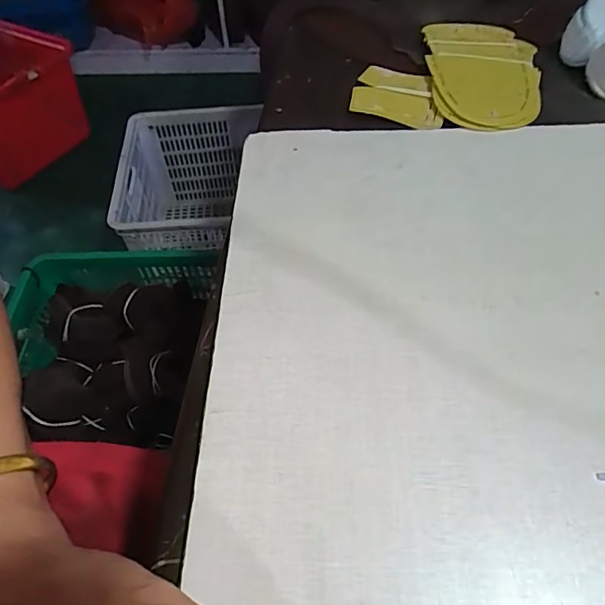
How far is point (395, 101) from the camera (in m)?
0.429
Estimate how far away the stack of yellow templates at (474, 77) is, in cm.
44.8
